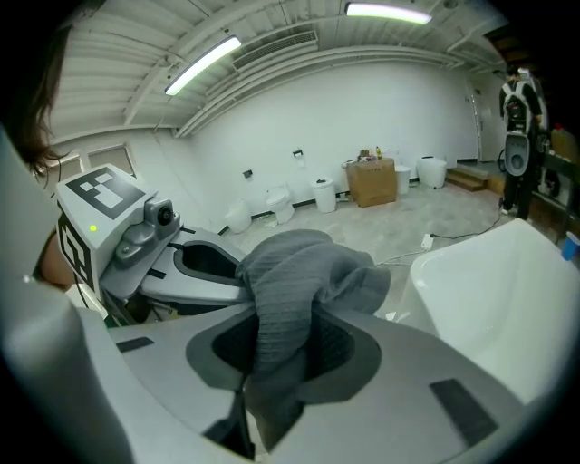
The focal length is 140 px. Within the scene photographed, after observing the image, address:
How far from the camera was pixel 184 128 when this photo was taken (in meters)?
1.865

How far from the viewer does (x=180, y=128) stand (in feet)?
6.549

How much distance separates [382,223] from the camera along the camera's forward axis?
1.399 meters

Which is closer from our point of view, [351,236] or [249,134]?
[351,236]

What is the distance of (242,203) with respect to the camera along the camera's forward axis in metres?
2.766

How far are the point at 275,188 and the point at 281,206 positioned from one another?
437 millimetres

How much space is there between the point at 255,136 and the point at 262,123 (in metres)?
0.273

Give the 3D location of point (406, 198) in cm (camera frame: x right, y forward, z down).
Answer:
(183.0, 167.3, -57.4)

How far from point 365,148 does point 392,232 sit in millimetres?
1743

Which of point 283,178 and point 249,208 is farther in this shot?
point 249,208

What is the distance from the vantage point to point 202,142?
7.794ft

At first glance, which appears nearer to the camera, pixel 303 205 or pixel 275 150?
pixel 275 150

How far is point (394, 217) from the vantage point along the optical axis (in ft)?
4.589

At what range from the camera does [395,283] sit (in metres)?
0.783

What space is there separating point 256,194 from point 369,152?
232.6 cm

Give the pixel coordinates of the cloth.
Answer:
(291,281)

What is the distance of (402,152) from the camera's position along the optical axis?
185.4 centimetres

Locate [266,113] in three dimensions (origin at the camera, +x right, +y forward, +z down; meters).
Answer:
(-0.365, 1.986, -2.203)
